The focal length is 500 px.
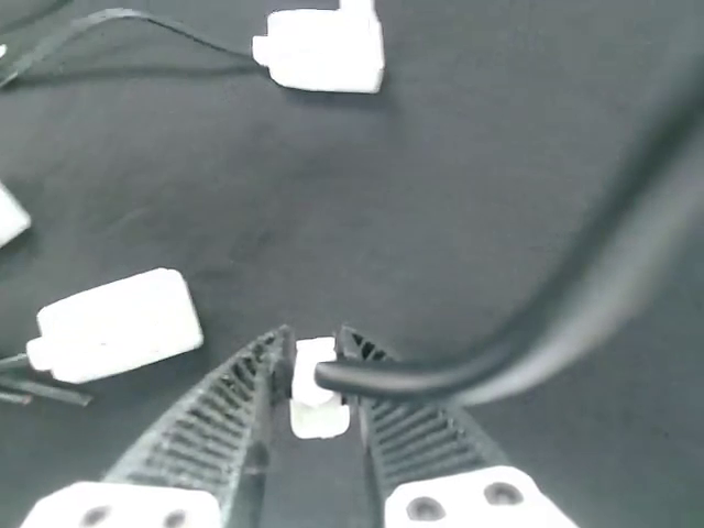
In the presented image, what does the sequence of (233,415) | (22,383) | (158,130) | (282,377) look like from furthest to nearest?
(158,130), (22,383), (282,377), (233,415)

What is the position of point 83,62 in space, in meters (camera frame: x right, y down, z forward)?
(-0.116, -0.086, 0.221)

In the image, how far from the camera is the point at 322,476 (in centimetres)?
18.6

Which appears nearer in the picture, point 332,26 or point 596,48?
point 332,26

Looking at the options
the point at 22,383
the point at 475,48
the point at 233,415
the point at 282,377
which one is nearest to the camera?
the point at 233,415

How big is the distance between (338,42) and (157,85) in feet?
0.269

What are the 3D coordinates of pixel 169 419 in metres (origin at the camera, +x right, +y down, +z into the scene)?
(-0.032, 0.029, 0.091)

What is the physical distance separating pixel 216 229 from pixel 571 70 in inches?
7.23

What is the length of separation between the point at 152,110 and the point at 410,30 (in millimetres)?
126

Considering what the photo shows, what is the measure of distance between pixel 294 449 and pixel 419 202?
113 millimetres

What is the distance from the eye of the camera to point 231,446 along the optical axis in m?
0.087

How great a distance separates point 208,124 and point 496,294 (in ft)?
0.472

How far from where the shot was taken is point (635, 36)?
0.250 m

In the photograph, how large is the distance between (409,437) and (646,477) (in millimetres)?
162

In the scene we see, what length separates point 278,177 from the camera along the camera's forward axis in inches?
8.47

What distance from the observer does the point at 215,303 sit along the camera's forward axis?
19.9cm

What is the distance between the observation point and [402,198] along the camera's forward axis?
0.715 feet

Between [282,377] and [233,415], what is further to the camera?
[282,377]

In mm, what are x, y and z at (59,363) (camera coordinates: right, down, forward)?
(-103, 38, 181)

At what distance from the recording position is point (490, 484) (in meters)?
0.076

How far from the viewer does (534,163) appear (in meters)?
0.228

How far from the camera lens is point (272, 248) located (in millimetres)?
207
